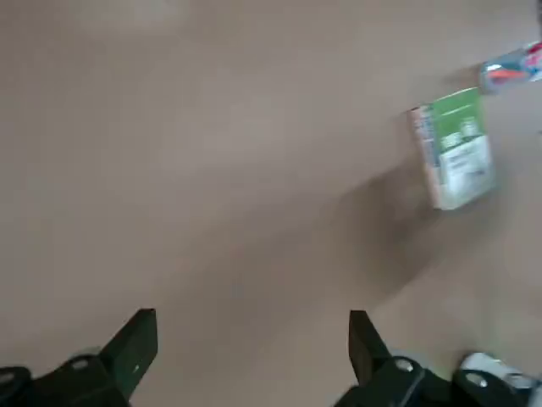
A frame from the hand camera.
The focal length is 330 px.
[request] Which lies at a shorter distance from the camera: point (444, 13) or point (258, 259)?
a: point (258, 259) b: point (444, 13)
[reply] a
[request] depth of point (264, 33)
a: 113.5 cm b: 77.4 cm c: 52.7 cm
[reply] c
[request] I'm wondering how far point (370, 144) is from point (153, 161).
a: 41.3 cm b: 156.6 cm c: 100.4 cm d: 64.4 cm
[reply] a
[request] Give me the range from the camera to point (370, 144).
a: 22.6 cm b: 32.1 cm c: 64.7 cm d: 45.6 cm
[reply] c
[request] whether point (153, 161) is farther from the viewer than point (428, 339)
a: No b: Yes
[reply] a
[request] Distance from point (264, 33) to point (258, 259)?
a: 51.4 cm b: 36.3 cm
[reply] b
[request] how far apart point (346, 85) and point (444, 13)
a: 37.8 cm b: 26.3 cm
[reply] a
